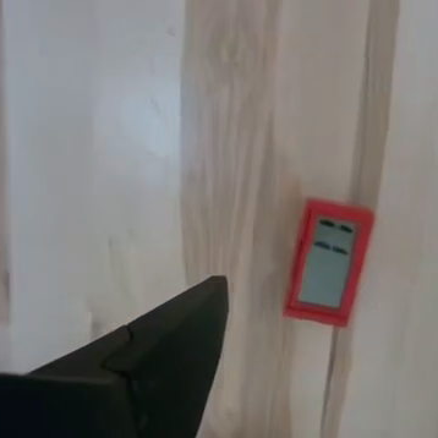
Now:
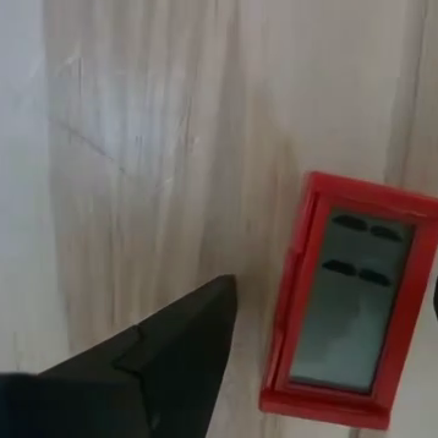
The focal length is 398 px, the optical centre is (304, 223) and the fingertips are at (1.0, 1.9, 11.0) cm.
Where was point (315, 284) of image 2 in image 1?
[310, 254]
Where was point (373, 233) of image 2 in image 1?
[339, 228]
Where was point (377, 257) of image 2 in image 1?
[341, 240]
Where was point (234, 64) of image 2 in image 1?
[270, 143]
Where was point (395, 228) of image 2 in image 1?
[349, 225]
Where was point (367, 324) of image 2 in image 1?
[337, 274]
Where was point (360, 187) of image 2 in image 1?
[331, 206]
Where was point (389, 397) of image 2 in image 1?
[348, 311]
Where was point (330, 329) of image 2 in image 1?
[318, 277]
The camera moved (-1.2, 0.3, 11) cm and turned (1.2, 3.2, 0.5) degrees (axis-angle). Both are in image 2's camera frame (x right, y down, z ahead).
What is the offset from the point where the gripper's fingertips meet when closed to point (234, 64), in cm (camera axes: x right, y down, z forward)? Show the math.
Match in image 1: (270, 143)
Lens distortion: small
Corrected for the turn = (270, 143) rotated by (-1.2, -3.2, -0.5) degrees = (247, 152)
Shift in y = 152 − 64 = 88 px
Pixels from centre = 152 − 223 = -71 px
Depth = (focal length × move down − pixels from centre × move ahead) / shift = (398 × 0.3 − (-71) × 11) / 88 = (119.4 − (-781)) / 88 = 900.4 / 88 = 10.2 cm
Right of the camera = (x − centre x) × depth / focal length = (234 − 304) × 10.2 / 398 = -1.8 cm
Down from the camera = (y − centre y) × depth / focal length = (64 − 223) × 10.2 / 398 = -4.1 cm
Offset = (right, down, depth) − fingertips = (-1.8, -4.1, 10.2) − (1.0, 1.9, 11.0) = (-2.8, -6.0, -0.8) cm
Between the fingers? no
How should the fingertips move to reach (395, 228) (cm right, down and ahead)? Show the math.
Match in image 1: (349, 225)
Lens distortion: small
Corrected for the turn = (349, 225) rotated by (-1.2, -3.2, -0.5) degrees = (327, 233)
Shift in x = 327 − 395 = -68 px
Pixels from centre = 327 − 304 = 23 px
Depth = (focal length × move right − pixels from centre × move ahead) / shift = (398 × (-1.2) − 23 × 11) / (-68) = (-477.6 − 253) / (-68) = -730.6 / (-68) = 10.7 cm
Right of the camera = (x − centre x) × depth / focal length = (395 − 304) × 10.7 / 398 = 2.4 cm
Down from the camera = (y − centre y) × depth / focal length = (228 − 223) × 10.7 / 398 = 0.1 cm
Offset = (right, down, depth) − fingertips = (2.4, 0.1, 10.7) − (1.0, 1.9, 11.0) = (1.4, -1.8, -0.3) cm
Between the fingers? maybe
